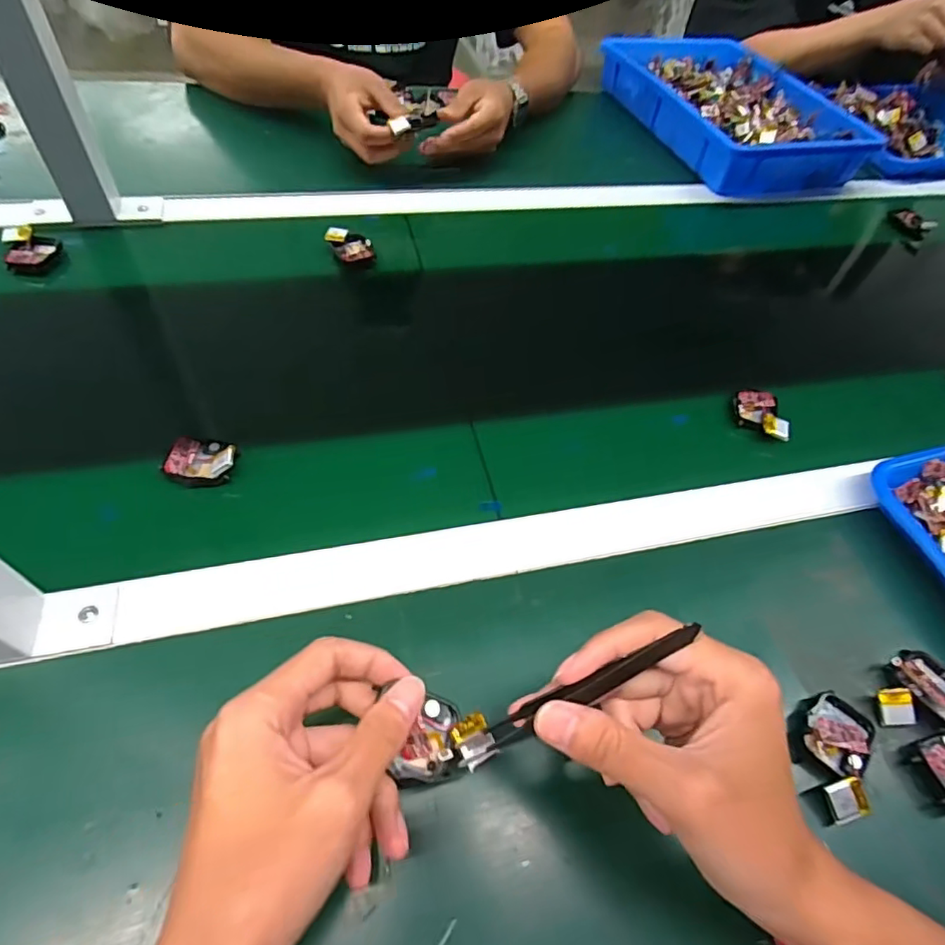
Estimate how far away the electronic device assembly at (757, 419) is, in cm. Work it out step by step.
Opposite edges: (731, 403), (789, 422)
Real size ≈ 5.3 cm
Size in pixels = √((789 - 731)² + (422 - 403)²) = 61 px
Focal length ≈ 560 px
Depth = focal length × real size / size in pixels = 560 × 5.3 / 61 = 48.7 cm
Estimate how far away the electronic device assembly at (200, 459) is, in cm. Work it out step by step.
Opposite edges: (164, 459), (234, 467)
Real size ≈ 5.0 cm
Size in pixels = √((234 - 164)² + (467 - 459)²) = 70 px
Depth = focal length × real size / size in pixels = 560 × 5.0 / 70 = 40.0 cm
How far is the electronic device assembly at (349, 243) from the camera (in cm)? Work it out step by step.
Opposite edges: (323, 237), (376, 257)
Real size ≈ 5.7 cm
Size in pixels = √((376 - 323)² + (257 - 237)²) = 57 px
Depth = focal length × real size / size in pixels = 560 × 5.7 / 57 = 56.0 cm
